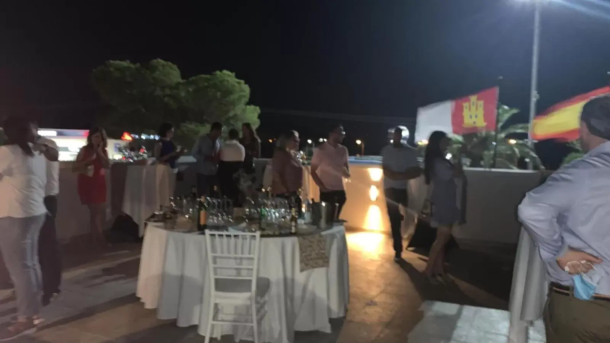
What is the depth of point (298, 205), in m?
3.814
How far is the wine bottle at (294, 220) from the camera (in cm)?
349.2
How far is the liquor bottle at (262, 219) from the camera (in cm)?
351.2
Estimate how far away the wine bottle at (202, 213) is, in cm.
346.9
